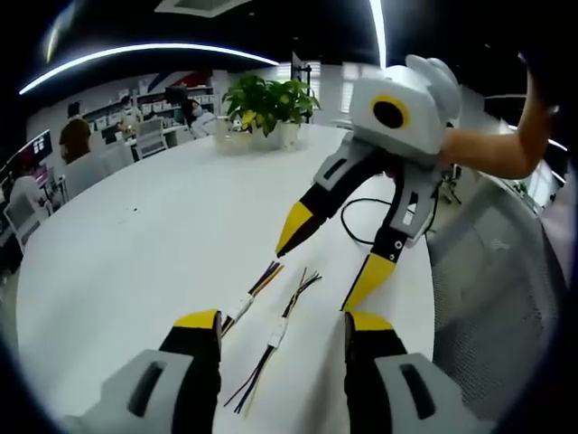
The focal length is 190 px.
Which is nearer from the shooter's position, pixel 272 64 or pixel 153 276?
pixel 153 276

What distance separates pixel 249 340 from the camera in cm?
15.8

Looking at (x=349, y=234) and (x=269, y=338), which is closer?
(x=269, y=338)

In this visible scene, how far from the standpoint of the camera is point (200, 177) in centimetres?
49.2

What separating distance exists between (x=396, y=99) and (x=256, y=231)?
0.855ft

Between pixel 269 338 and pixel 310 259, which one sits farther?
pixel 310 259

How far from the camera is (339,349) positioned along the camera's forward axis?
151mm

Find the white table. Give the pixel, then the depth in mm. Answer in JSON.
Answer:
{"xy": [135, 236], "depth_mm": 271}

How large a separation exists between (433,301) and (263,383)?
0.749 feet

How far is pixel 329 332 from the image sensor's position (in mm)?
168

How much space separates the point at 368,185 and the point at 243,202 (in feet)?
1.080

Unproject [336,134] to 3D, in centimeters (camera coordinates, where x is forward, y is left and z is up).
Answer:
(128.0, -36.9, 66.6)

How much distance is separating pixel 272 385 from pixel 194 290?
140mm

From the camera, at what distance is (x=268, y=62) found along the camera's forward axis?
4323mm

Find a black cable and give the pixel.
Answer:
(357, 221)

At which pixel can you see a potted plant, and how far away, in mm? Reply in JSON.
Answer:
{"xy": [265, 97], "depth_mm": 590}

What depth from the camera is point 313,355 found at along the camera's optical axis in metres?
0.147

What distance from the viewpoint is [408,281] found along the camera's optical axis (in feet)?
0.709

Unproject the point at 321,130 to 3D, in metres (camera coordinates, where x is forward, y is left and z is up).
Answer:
(1.388, -0.282, 0.746)

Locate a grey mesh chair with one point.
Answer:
[497,297]

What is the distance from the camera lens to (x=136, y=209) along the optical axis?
34.7cm
